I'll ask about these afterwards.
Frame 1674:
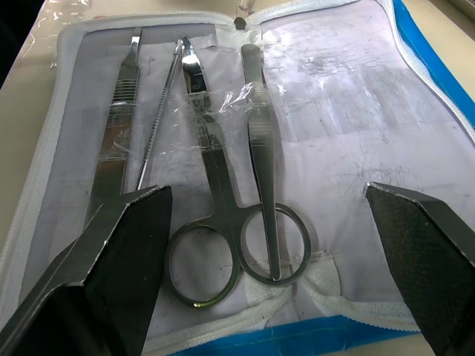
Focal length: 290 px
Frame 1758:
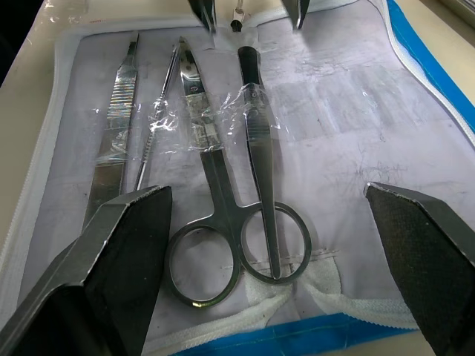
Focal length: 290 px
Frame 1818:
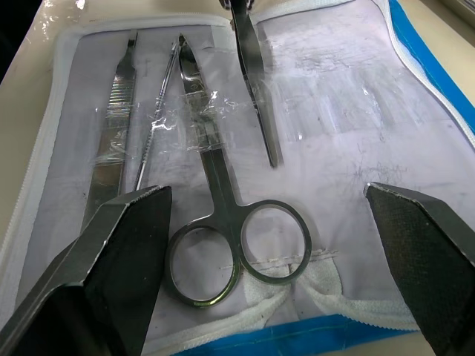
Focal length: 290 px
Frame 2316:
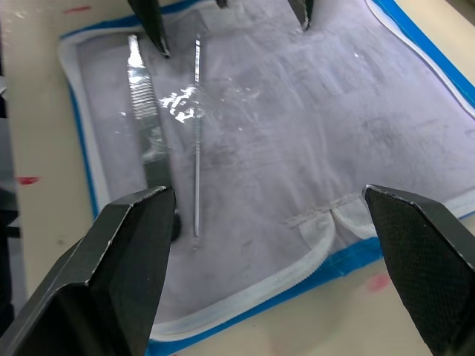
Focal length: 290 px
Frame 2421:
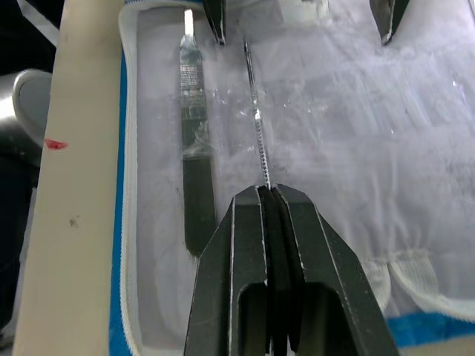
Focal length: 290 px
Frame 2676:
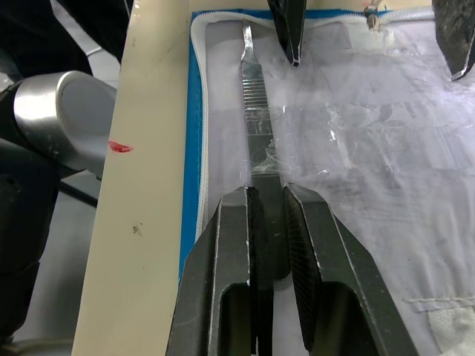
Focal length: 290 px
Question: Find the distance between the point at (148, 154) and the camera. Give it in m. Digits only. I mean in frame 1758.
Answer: 0.117

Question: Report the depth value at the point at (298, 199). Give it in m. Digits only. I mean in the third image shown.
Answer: 0.104

